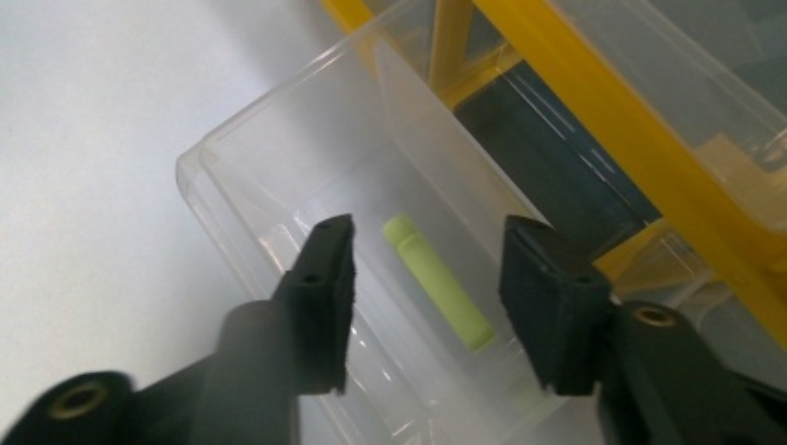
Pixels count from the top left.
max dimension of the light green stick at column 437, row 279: 66 millimeters
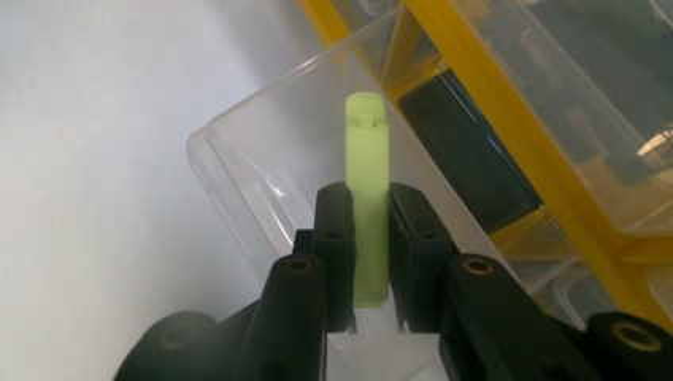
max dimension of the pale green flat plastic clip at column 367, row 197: 56 millimeters
